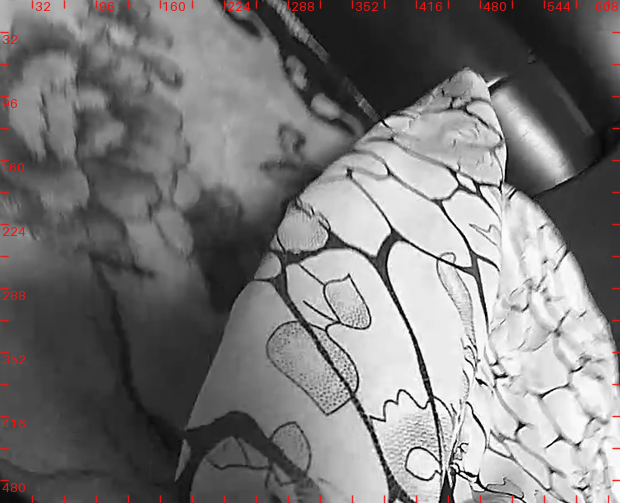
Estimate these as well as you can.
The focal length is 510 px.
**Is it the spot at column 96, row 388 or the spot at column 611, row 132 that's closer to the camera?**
the spot at column 96, row 388

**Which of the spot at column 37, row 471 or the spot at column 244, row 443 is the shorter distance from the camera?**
the spot at column 244, row 443

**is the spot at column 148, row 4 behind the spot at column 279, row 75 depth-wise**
no

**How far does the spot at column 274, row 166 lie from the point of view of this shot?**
26.8 centimetres

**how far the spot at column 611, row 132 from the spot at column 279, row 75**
33.0 centimetres

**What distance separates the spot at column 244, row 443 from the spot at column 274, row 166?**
19.5 centimetres

